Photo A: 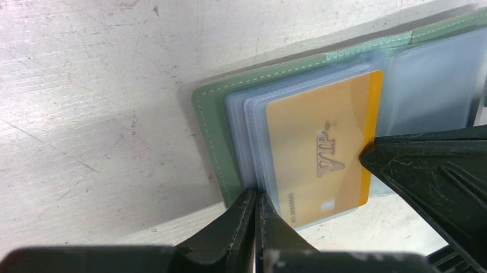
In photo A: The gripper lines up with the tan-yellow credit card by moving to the right.
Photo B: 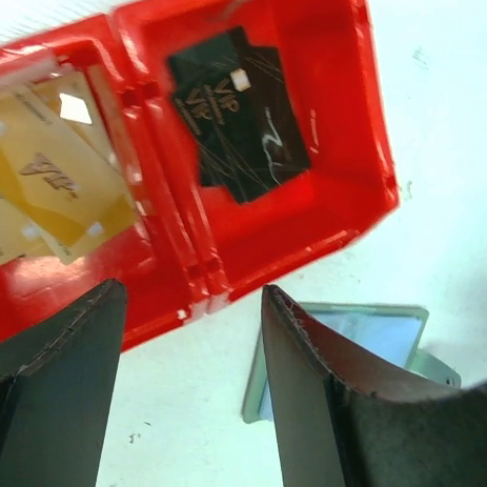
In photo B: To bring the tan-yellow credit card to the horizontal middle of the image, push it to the right.
